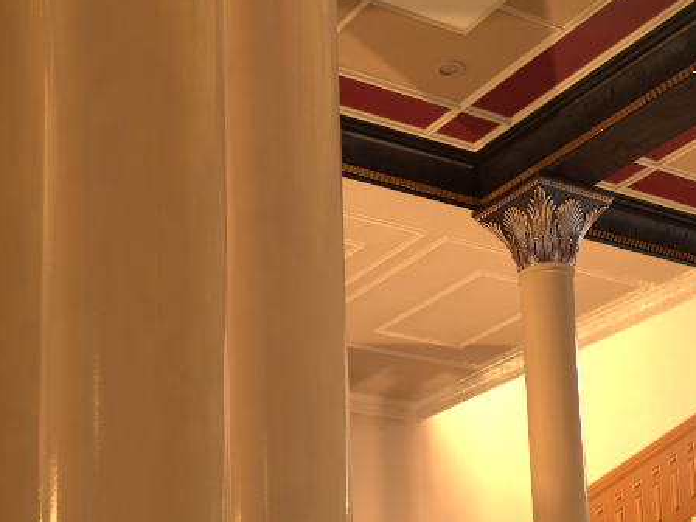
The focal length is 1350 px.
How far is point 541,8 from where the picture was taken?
7857 mm

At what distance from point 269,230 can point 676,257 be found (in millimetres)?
7124

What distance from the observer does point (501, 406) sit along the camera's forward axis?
15309 millimetres

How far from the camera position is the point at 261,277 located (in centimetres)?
368

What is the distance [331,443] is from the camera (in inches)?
140

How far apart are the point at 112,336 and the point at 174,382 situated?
14 centimetres

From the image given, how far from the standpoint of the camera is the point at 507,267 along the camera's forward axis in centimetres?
1137

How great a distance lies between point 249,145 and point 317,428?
821 mm

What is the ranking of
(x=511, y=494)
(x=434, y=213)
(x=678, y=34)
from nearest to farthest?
1. (x=678, y=34)
2. (x=434, y=213)
3. (x=511, y=494)

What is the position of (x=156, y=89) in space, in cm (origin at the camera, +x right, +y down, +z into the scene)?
(-36, -30, 259)

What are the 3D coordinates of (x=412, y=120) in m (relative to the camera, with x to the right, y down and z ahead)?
(0.38, -0.84, 8.87)

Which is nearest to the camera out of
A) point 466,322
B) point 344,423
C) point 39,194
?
point 39,194

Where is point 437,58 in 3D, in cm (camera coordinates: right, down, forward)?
(49, -112, 825)

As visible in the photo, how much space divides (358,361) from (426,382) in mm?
1045

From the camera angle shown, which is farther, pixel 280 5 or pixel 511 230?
pixel 511 230

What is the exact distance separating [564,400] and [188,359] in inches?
253

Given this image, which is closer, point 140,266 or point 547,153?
point 140,266

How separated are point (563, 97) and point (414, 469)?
648cm

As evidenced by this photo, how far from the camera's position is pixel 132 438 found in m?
2.31

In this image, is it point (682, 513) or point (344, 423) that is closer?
point (344, 423)

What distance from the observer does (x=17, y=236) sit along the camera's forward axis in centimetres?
325

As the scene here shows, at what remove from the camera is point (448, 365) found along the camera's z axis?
1353cm

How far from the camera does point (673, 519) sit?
16206 millimetres
